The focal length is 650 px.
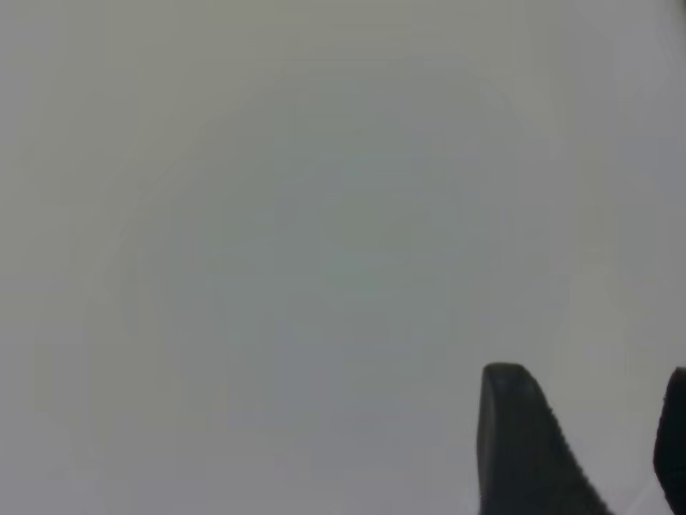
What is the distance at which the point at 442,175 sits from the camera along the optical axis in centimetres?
58.3

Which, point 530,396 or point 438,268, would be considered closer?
point 530,396

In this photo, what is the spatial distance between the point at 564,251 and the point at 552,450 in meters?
0.583

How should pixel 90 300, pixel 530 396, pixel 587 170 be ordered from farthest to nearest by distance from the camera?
pixel 587 170 → pixel 90 300 → pixel 530 396

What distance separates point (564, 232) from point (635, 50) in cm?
21.3

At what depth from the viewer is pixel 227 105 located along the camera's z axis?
508mm

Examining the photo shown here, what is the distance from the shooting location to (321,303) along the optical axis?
52.9 centimetres

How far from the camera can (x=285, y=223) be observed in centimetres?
51.8

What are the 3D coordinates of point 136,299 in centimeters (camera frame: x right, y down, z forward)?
(-15.6, 2.5, 48.3)

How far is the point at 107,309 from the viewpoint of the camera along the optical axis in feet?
1.561

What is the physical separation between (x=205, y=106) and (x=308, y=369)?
21.9 centimetres

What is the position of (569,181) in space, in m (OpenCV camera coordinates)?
(0.216, -0.082, 0.649)

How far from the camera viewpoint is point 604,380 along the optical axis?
672 mm

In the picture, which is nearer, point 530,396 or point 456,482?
point 530,396

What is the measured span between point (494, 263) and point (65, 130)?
14.74 inches

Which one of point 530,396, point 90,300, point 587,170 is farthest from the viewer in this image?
point 587,170

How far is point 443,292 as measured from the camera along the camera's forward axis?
1.906 feet

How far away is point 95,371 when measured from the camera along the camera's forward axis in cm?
47.3

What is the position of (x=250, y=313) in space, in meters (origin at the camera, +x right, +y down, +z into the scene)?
(-0.077, 0.037, 0.506)

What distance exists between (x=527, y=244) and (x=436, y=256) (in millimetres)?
104

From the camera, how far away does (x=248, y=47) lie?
20.27 inches

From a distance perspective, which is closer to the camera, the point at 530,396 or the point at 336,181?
the point at 530,396

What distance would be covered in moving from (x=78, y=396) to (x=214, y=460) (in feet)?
0.358
